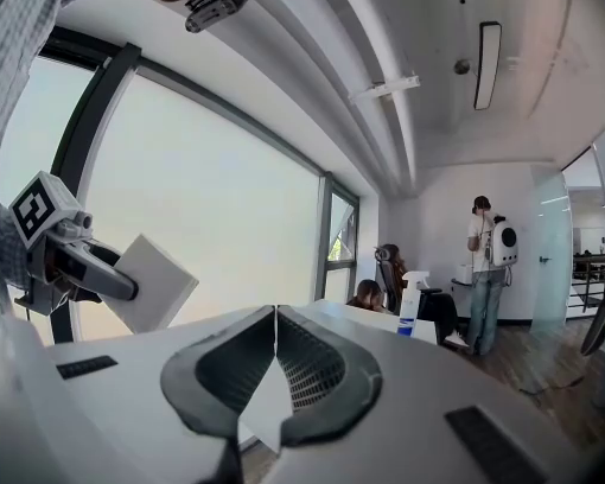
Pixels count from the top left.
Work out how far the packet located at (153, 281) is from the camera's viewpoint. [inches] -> 6.2
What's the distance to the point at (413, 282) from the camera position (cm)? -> 58.0
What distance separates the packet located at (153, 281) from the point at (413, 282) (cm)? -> 69.5
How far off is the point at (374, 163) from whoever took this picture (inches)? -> 72.2
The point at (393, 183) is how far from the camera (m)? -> 2.363
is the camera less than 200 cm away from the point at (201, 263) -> yep
